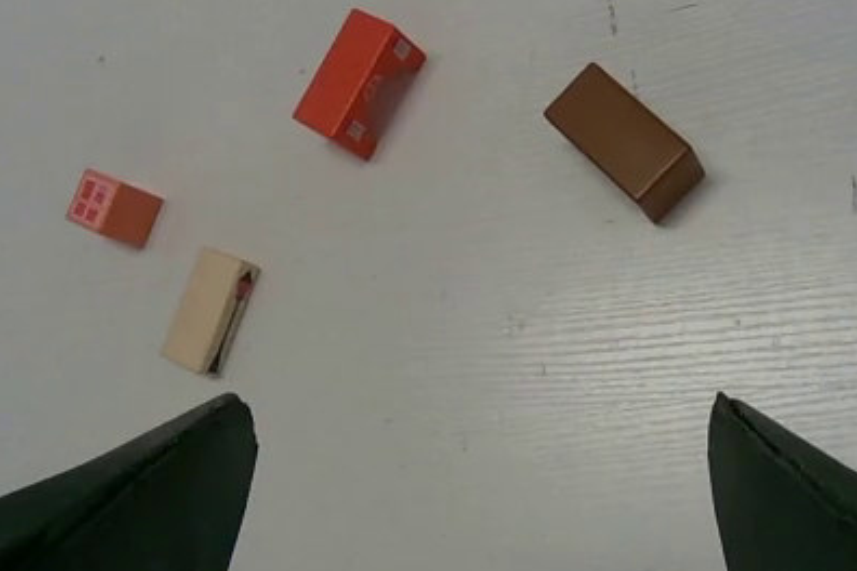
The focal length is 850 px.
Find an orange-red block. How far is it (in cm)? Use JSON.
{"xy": [364, 76], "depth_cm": 38.6}
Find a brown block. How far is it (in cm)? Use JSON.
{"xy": [641, 156], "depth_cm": 32.4}
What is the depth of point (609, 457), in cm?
33.8
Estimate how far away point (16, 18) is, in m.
0.543
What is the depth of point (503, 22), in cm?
39.6
